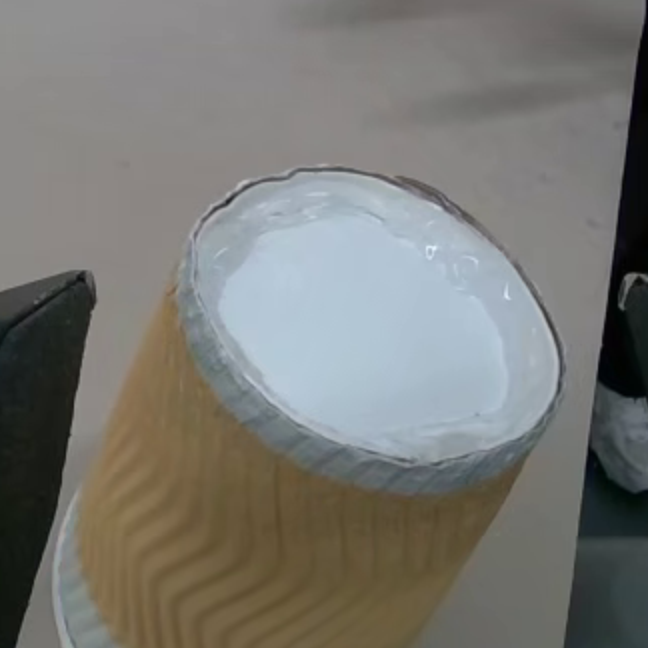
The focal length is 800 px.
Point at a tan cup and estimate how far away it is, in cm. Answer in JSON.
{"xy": [253, 563], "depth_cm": 10.4}
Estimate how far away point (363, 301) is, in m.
0.106
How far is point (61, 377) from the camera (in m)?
0.096
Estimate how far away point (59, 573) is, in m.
0.144
